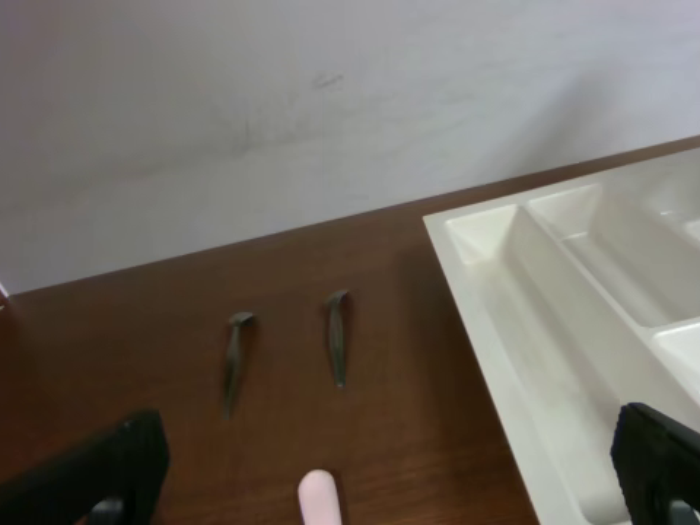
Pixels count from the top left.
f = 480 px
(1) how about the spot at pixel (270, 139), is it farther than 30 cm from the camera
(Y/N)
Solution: Y
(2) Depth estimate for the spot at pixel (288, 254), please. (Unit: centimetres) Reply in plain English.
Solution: From where the picture was taken, the spot at pixel (288, 254) is about 58.4 cm away.
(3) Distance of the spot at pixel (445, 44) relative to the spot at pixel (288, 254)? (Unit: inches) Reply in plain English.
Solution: Between the spot at pixel (288, 254) and the spot at pixel (445, 44), the distance is 12.2 in.
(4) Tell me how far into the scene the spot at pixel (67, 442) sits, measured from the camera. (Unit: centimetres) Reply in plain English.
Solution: The depth of the spot at pixel (67, 442) is 39.3 cm.
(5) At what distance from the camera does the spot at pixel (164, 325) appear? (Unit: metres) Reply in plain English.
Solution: The range from the camera to the spot at pixel (164, 325) is 0.514 m.
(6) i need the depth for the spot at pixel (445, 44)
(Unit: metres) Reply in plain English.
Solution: The spot at pixel (445, 44) is at a depth of 0.542 m.
